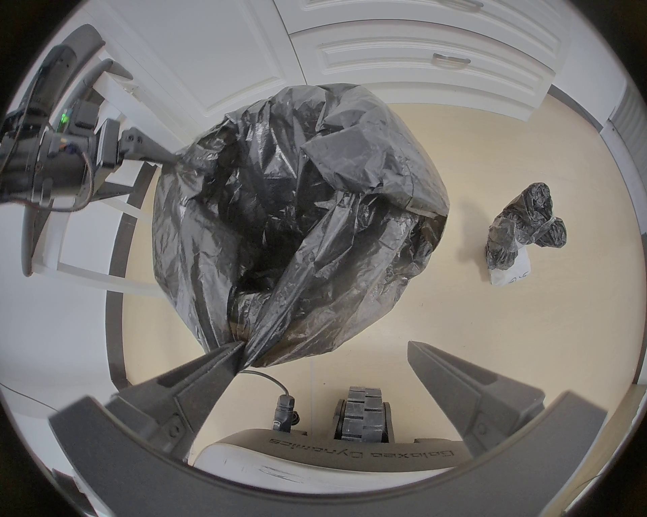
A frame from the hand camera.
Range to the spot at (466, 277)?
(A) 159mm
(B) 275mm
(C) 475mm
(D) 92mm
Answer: (B)
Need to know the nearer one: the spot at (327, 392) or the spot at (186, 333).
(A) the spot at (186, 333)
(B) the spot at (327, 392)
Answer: (B)
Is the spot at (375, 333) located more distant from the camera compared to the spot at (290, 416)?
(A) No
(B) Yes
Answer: (B)
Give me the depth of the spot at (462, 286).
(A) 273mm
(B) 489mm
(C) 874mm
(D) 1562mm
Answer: (A)
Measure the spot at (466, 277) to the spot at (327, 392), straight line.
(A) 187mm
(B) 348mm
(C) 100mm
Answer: (B)
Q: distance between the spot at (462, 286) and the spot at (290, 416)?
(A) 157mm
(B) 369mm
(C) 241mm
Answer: (B)
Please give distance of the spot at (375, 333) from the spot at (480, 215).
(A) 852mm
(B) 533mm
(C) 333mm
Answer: (C)
